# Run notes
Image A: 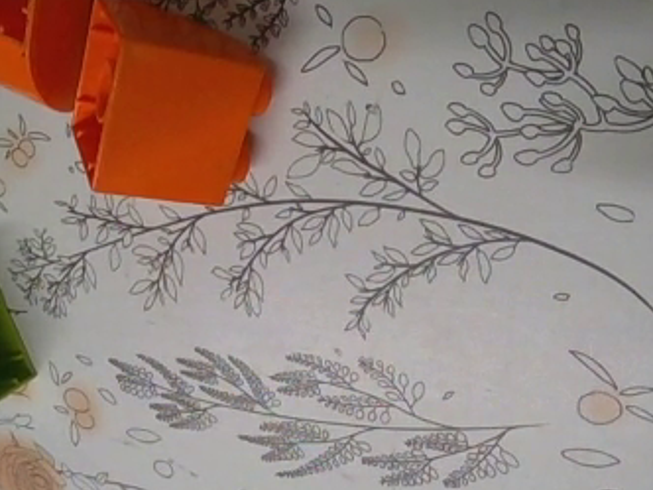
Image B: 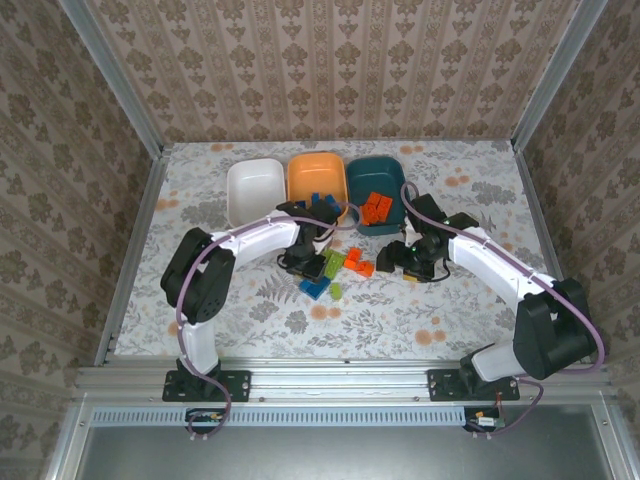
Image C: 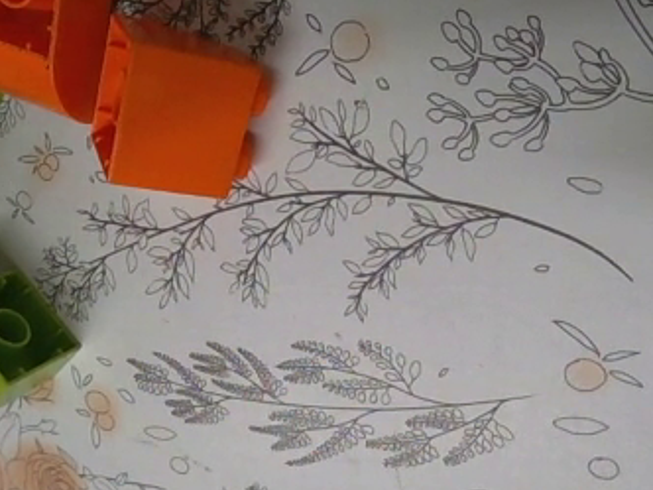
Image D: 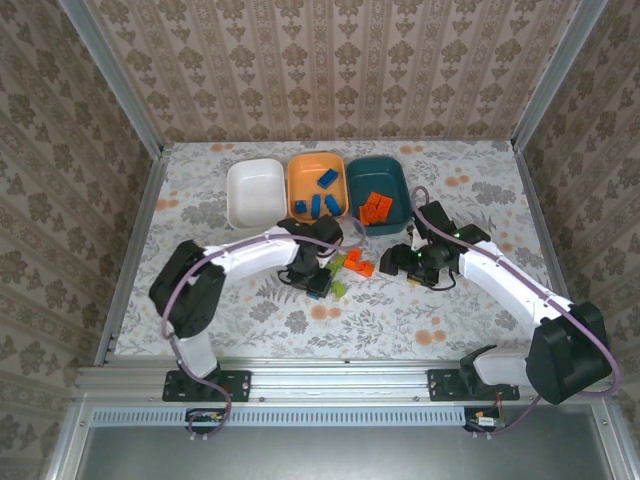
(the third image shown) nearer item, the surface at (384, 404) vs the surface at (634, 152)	the surface at (634, 152)
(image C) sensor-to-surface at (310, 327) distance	19.4 centimeters
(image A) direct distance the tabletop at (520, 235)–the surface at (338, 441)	6.9 centimeters
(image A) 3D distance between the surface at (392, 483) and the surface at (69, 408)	9.7 centimeters
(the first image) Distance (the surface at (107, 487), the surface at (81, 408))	2.7 centimeters
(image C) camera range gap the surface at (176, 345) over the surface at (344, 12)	3.9 centimeters
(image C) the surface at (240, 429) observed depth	21.0 centimeters
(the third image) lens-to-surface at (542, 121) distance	16.3 centimeters
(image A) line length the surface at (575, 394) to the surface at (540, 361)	1.0 centimeters
